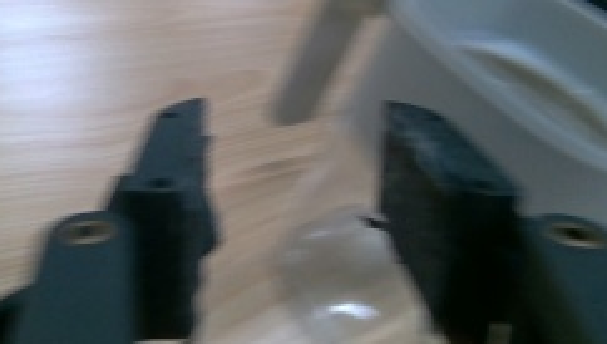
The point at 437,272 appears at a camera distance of 8.5 cm.
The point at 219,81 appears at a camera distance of 26.0 cm.
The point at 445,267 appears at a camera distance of 8.2 cm.
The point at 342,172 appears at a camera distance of 24.3 cm.
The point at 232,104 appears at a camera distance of 25.1 cm.
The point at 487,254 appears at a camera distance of 8.1 cm.
